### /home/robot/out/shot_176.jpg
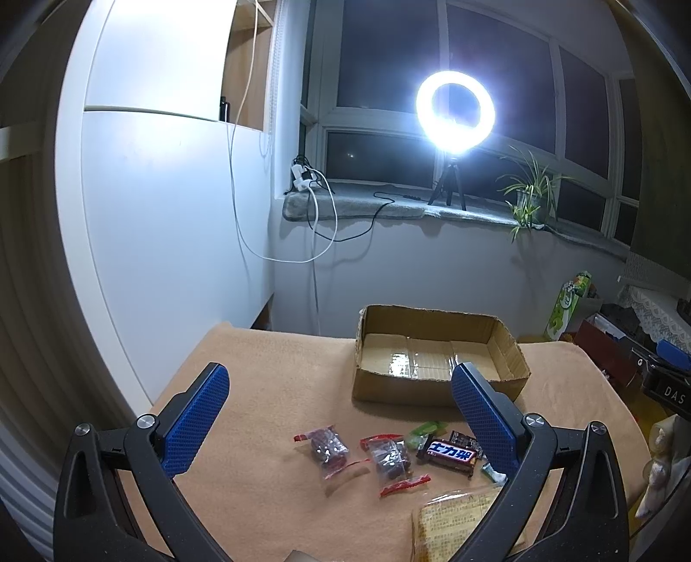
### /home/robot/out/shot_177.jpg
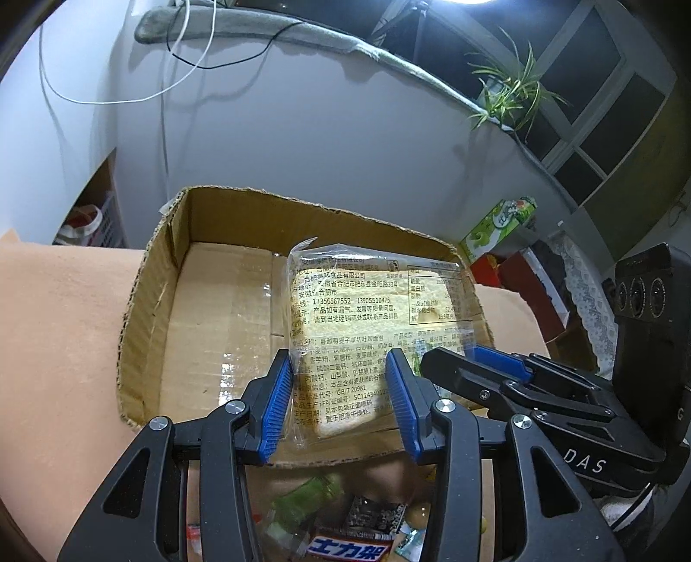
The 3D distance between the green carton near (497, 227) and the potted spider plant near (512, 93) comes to 46.5 centimeters.
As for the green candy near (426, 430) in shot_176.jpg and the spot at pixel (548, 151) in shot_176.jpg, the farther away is the spot at pixel (548, 151) in shot_176.jpg.
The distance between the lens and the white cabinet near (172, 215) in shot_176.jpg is 33.0 centimeters.
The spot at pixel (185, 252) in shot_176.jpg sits 37.6 centimeters from the camera.
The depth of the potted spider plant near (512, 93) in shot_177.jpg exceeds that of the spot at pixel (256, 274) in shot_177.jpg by 18.0 centimeters.
